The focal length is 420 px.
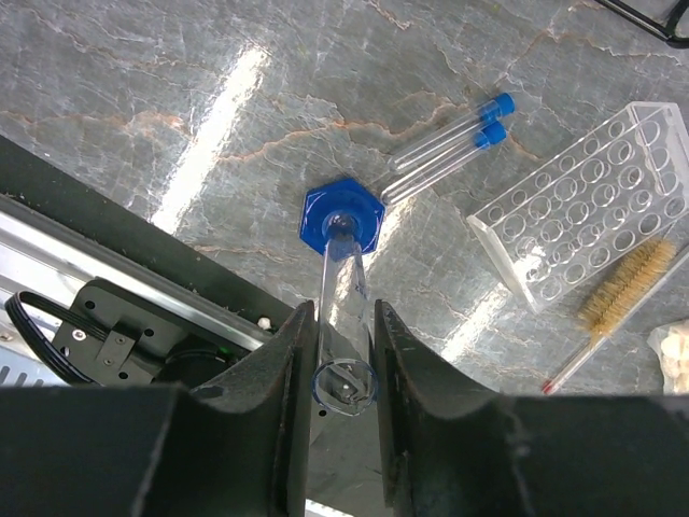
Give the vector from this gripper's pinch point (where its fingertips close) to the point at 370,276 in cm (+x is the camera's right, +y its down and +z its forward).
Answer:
(1.6, -0.7, 14.9)

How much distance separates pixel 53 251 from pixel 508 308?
0.319 m

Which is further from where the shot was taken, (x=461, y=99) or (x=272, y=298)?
(x=272, y=298)

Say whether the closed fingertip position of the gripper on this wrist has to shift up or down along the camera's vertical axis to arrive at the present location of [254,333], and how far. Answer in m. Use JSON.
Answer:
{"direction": "down", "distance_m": 0.035}

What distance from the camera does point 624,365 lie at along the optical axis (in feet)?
1.179

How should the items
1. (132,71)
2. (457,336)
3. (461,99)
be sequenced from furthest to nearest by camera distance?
(457,336) > (461,99) > (132,71)

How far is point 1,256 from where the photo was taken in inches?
10.32

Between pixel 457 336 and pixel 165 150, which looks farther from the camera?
pixel 457 336

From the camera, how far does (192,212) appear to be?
26.7 centimetres

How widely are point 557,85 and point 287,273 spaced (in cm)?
21.3

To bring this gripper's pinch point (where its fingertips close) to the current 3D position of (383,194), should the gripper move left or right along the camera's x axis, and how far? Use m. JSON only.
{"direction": "right", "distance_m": 0.023}

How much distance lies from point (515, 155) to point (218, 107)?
19.1cm

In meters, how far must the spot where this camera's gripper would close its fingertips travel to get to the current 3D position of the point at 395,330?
0.039

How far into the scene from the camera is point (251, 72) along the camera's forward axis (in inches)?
9.52

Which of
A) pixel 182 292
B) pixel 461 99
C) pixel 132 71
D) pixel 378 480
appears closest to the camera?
pixel 132 71

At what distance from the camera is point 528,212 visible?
292 mm

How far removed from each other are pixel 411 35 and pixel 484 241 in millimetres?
137

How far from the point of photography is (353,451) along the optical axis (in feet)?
1.155

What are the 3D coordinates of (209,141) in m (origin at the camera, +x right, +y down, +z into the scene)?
(-0.085, -0.071, 0.253)

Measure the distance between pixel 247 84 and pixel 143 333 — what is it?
0.176m

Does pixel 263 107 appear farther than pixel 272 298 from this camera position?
No

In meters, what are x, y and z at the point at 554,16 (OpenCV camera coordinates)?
(0.123, -0.146, 0.251)

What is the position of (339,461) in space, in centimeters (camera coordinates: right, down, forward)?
(-0.9, 17.0, 35.4)

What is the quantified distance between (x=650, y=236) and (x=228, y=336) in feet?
1.041

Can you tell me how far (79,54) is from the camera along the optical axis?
228 millimetres

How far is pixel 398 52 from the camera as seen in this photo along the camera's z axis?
0.247 metres

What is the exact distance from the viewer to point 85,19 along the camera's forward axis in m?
0.223
